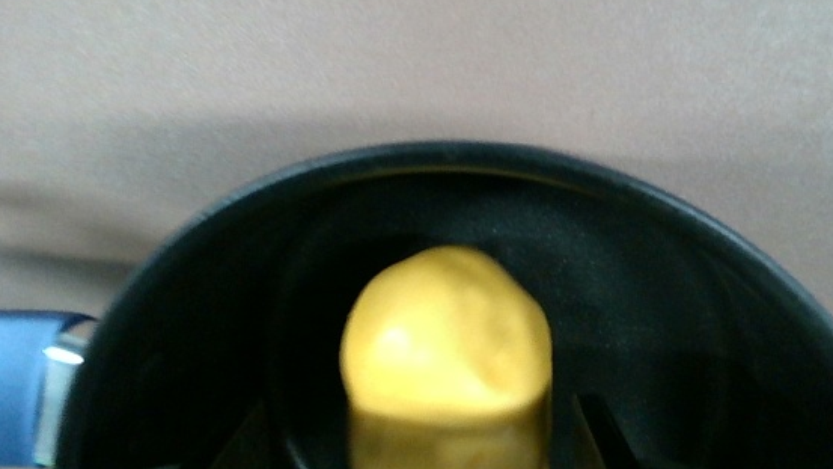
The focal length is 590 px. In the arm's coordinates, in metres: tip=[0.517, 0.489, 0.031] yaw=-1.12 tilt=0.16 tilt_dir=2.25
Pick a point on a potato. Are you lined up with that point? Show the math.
Potato: at (448, 388)
Going straight down, the gripper lands at: (420, 412)
Offset right in the image ≈ 0.013 m
Offset up in the image ≈ 0.022 m
Image right, in the arm's axes = (cos(yaw), sin(yaw)) = (cos(-1.12), sin(-1.12)) = (0.436, -0.900)
Image up, in the arm's axes = (-sin(yaw), cos(yaw)) = (0.900, 0.436)
Move = offset right × image right + offset up × image up = 0.013 × (0.436, -0.900) + 0.022 × (0.900, 0.436) = (0.025, -0.002) m
Goal = tip + move = (0.517, 0.489) + (0.025, -0.002) = (0.542, 0.487) m
Length of the move = √(0.025² + (-0.002)²) = 0.025 m
Lined up (within 0.02 m)? 0.025 ≥ 0.02, so no
